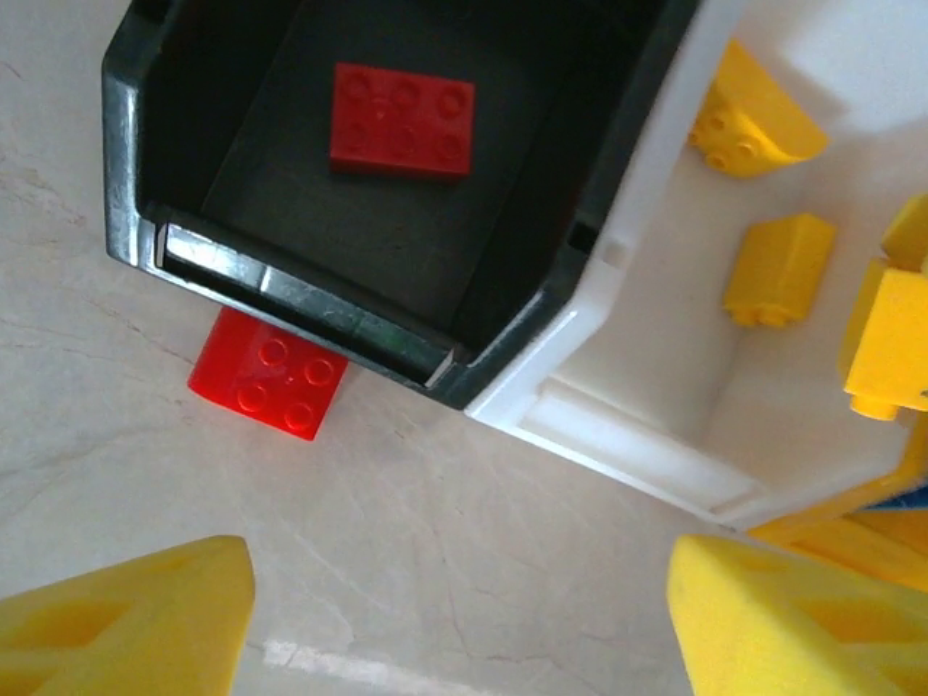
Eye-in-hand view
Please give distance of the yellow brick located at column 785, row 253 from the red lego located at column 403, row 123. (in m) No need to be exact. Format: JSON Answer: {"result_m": 0.15}
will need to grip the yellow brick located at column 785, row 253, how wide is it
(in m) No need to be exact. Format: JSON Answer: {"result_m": 0.03}
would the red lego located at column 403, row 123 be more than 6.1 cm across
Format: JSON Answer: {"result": false}
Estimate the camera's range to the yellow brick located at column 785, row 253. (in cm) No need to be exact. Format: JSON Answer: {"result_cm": 22}
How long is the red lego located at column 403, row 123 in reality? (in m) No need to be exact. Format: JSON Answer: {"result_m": 0.05}
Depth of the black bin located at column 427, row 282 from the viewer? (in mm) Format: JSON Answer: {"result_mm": 214}
